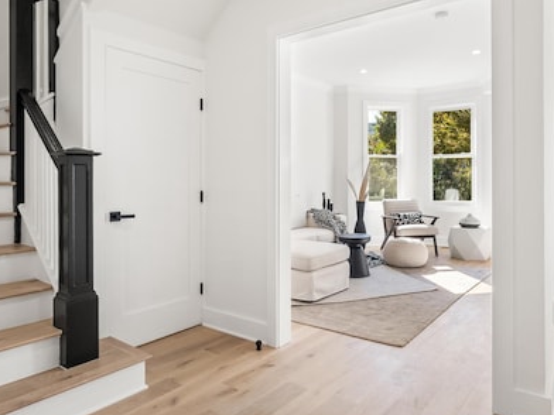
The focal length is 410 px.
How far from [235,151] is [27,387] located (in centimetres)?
191

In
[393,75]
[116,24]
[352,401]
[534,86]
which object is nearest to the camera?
[534,86]

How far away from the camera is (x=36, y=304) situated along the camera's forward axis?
2.55m

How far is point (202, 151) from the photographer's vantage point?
348 centimetres

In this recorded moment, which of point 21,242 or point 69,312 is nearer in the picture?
point 69,312

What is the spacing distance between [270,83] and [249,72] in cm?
26

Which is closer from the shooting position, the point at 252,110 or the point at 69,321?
the point at 69,321

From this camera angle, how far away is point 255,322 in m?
3.16

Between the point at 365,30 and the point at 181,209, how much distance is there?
9.66 ft

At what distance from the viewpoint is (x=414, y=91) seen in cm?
731

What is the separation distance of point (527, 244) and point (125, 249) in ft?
8.39

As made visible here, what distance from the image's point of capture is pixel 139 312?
3133 millimetres

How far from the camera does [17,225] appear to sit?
2.93m

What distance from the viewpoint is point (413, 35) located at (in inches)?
183

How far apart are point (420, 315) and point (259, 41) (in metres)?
2.62

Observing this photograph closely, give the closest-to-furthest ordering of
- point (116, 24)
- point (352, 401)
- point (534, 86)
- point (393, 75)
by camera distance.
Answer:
1. point (534, 86)
2. point (352, 401)
3. point (116, 24)
4. point (393, 75)

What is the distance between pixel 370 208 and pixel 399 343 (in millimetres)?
4655

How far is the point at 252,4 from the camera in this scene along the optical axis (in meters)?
3.08

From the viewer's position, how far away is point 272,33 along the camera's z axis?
9.66 feet

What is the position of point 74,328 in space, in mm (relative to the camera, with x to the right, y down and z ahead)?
(-1061, 634, 2369)

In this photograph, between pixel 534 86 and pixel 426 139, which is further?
pixel 426 139

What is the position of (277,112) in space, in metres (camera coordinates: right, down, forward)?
(0.02, -0.70, 2.97)

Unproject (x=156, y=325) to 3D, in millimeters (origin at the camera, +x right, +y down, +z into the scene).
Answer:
(-877, 867, 3240)
